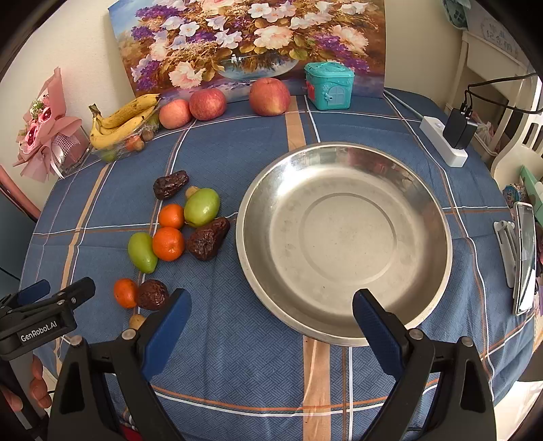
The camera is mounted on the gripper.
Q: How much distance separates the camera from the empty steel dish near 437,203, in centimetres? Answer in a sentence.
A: The range from the camera to the empty steel dish near 437,203 is 18.5 centimetres.
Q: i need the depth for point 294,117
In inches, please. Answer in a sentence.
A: Point 294,117 sits 12.9 inches from the camera.
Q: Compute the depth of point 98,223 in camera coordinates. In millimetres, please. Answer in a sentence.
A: The distance from the camera to point 98,223 is 284 millimetres.
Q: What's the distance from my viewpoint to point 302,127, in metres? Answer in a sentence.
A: Point 302,127 is at a depth of 0.306 metres.
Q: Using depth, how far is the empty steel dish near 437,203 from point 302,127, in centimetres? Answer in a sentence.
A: Measured point to point, the empty steel dish near 437,203 and point 302,127 are 23.3 centimetres apart.
